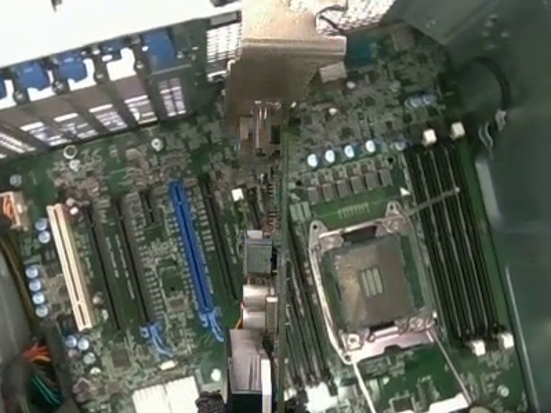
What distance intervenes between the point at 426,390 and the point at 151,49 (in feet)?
0.95

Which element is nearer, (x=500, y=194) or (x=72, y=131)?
(x=72, y=131)

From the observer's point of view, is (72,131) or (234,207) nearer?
(72,131)

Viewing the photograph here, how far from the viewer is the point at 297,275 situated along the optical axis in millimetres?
377

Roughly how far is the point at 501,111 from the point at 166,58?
0.689ft

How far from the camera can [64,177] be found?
0.36 metres

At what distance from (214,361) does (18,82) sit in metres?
0.22

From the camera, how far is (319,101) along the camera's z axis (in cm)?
38.8

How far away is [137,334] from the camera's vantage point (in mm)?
363

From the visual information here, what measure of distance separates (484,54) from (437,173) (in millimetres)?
82

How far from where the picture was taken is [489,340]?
1.234 ft

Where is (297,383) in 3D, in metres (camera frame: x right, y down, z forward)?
(0.015, 0.122, 0.370)

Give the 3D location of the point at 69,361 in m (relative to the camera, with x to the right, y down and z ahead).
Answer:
(-0.141, 0.106, 0.354)

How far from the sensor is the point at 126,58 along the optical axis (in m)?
0.27

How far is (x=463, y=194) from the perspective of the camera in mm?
393

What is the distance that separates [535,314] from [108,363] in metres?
0.29

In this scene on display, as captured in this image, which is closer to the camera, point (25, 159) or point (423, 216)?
point (25, 159)

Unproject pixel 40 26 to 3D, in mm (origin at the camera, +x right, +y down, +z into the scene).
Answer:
(-97, -74, 222)

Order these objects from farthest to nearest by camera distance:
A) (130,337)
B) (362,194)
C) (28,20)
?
(362,194) → (130,337) → (28,20)

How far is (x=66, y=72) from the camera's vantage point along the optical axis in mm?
254

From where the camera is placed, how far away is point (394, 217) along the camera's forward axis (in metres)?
0.39

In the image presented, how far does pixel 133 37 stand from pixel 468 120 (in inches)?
9.42

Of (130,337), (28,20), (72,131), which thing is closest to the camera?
(28,20)
